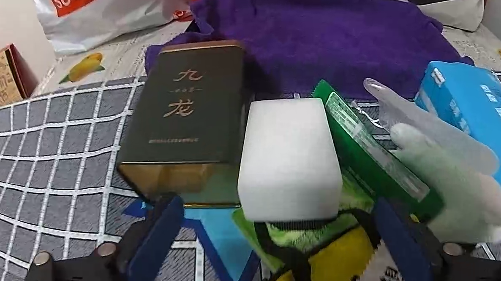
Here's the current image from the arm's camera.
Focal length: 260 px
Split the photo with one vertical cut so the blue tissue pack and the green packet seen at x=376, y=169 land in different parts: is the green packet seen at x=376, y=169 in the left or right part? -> left
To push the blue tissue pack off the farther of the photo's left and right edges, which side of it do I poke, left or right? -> right
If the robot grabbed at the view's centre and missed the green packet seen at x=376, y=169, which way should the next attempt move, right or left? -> right
